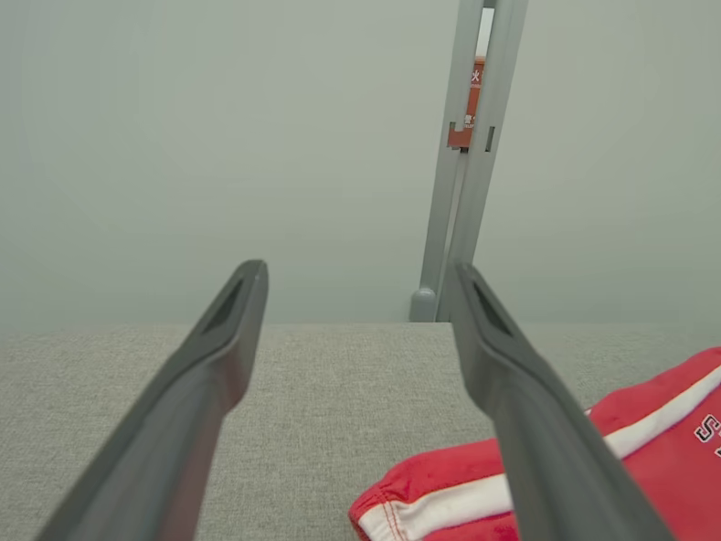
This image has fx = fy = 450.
**Question:** Point to the garment. Not visible? Then just say "none".
**Answer:** (673,487)

**Question:** Tell me the distance between the camera and the metal post near (466,166). A rough figure will do. Don't use digits. Not visible? Then just say "none".
**Answer:** Twenty-five inches

